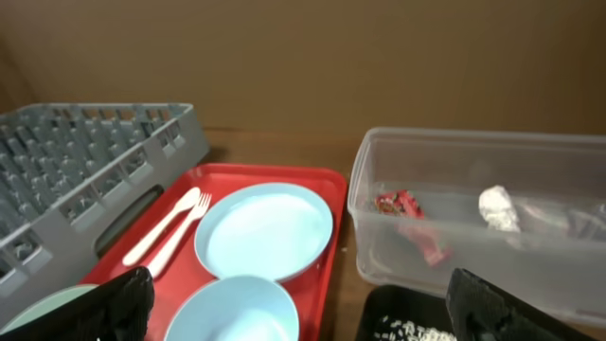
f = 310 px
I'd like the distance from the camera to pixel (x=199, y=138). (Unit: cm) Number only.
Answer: 60.5
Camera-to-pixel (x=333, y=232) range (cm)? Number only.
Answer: 39.8
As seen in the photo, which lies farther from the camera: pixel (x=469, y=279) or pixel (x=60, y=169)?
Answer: pixel (x=60, y=169)
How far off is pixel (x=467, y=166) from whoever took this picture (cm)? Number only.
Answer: 41.3
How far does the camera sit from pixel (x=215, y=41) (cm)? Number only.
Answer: 61.1
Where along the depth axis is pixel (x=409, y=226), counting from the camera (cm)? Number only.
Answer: 27.8
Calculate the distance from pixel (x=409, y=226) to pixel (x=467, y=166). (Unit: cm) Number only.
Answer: 19.4
